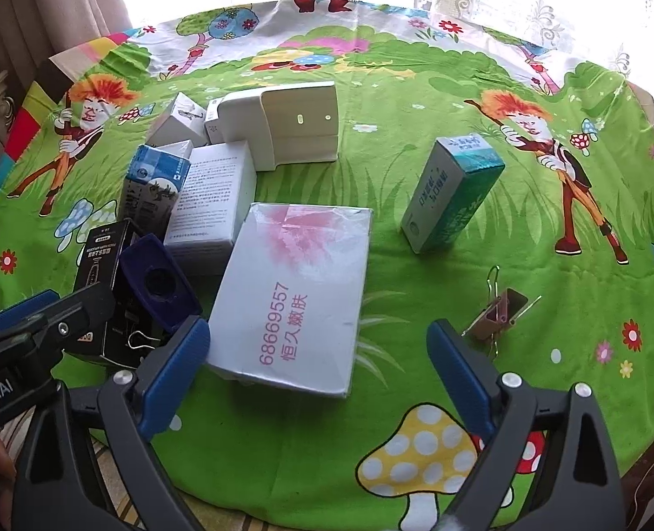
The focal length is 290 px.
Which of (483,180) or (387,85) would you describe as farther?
(387,85)

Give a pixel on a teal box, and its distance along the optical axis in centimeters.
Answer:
(452, 195), 11.9 centimeters

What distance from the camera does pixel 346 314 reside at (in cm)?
11.9

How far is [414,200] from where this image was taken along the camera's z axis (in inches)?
5.88

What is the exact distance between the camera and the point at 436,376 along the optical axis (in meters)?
0.135

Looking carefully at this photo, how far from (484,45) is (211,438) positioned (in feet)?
1.940

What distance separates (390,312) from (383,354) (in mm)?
24

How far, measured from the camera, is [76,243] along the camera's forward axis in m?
0.180

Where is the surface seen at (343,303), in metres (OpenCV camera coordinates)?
(0.007, 0.016, 0.121)

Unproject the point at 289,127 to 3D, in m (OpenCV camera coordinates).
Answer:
(-0.027, -0.098, 0.186)

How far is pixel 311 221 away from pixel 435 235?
0.223 ft

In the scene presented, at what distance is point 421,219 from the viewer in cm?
14.9

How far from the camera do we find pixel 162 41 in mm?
352

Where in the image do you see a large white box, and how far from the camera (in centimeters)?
(291, 293), 12.3 centimeters

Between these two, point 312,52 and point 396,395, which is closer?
point 396,395

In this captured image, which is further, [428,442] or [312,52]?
[312,52]

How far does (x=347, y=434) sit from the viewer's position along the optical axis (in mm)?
124

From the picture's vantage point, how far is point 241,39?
0.366 m

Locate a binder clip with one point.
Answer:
(498, 316)

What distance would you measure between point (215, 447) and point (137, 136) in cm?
31.8
